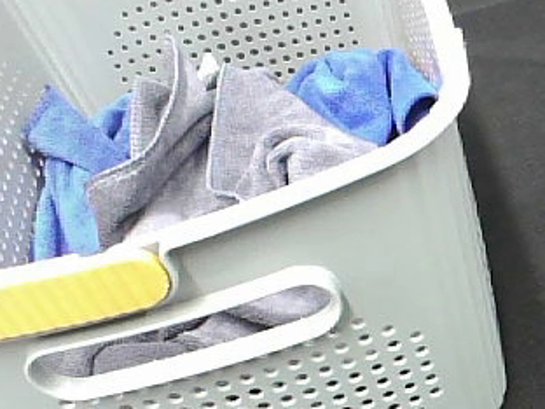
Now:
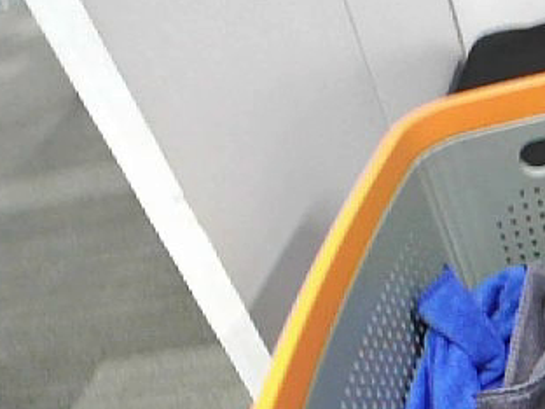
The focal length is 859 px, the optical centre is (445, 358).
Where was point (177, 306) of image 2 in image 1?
out of view
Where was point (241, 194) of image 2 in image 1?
out of view
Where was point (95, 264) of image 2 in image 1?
out of view
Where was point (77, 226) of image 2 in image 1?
out of view
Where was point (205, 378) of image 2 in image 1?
out of view
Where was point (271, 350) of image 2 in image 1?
out of view
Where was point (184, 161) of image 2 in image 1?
out of view
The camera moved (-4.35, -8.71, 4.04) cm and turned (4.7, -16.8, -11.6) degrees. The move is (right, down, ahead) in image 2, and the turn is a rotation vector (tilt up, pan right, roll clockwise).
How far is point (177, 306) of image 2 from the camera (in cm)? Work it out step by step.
Same point in image 1: out of view, so can't triangulate
Depth ≈ 203.8 cm
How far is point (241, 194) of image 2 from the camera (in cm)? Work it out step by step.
Same point in image 1: out of view, so can't triangulate
Depth ≈ 54.2 cm
